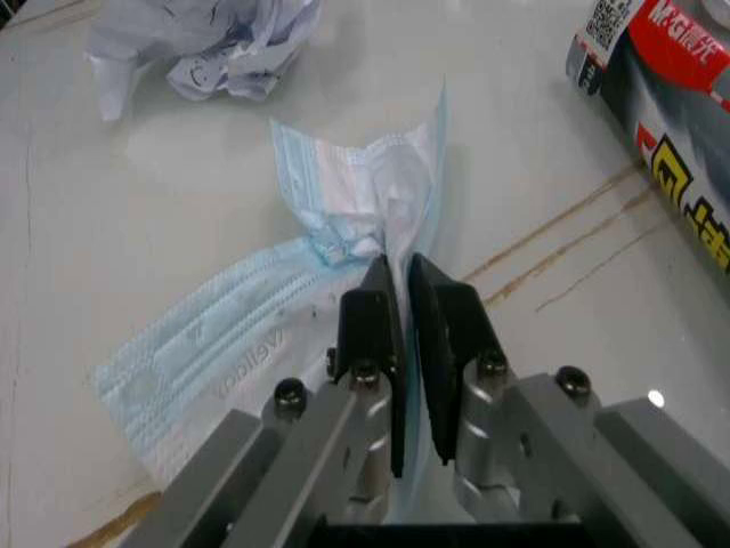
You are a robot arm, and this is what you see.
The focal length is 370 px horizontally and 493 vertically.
Q: How far does the camera sit from point <540, 275>? I need it in m.
A: About 0.126 meters.
Q: hey which is further back, the light-blue pleated face mask at <291, 308> or the crumpled white paper at <207, 47>
A: The crumpled white paper.
Q: Give me the depth of the long black-white-red wrapper at <662, 102>. I need it in m.
A: About 0.126 meters.
Q: Tell which is farther away: point <607, 129> or point <329, 106>.
A: Point <329, 106>.
Q: Point <115, 33> — depth? I need it in m.
A: About 0.206 meters.
Q: Tell me the distance from the camera to point <680, 234>. I need it in m.
A: About 0.123 meters.
